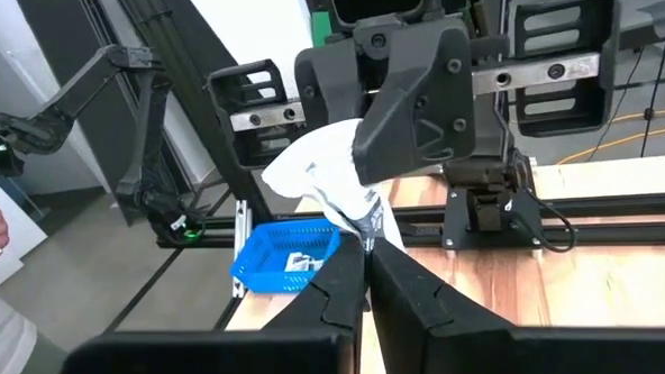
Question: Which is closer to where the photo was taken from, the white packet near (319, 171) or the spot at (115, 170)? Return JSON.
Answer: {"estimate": "white packet near (319, 171)"}

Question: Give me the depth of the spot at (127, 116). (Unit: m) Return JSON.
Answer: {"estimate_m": 2.3}

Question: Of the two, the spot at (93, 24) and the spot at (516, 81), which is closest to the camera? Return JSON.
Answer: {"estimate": "spot at (516, 81)"}

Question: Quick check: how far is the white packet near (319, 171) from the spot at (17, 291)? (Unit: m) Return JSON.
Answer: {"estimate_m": 3.2}

